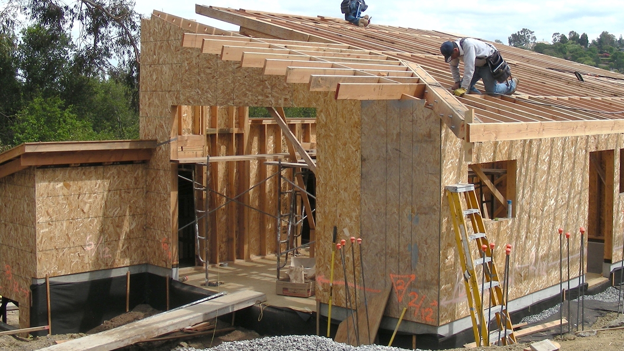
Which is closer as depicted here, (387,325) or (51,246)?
(387,325)

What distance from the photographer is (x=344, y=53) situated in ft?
33.0

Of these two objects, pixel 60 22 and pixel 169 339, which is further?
pixel 60 22

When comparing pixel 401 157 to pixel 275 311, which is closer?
pixel 401 157

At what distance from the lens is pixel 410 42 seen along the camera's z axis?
45.0 feet

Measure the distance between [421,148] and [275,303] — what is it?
3.92 meters

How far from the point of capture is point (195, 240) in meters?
14.5

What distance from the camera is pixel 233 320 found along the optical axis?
11.3 metres

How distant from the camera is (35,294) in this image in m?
11.4

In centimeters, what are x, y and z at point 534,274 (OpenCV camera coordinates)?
(355, 158, 1082)

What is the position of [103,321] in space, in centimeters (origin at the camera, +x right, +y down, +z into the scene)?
(-377, 264, 1227)

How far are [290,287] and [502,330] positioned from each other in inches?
143

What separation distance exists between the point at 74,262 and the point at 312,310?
4.35m

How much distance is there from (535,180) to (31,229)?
27.1 ft

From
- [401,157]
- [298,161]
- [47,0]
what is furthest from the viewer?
[47,0]

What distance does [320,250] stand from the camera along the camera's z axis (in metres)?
10.2

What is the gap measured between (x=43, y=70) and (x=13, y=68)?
125 cm

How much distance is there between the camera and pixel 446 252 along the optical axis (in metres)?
8.96

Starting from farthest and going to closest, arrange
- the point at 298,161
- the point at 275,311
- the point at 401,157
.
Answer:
1. the point at 298,161
2. the point at 275,311
3. the point at 401,157

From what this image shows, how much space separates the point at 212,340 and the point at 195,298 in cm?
134

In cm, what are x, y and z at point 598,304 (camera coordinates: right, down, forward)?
(501, 225, 1185)

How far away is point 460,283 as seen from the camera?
922cm

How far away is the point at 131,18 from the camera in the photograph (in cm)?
2739
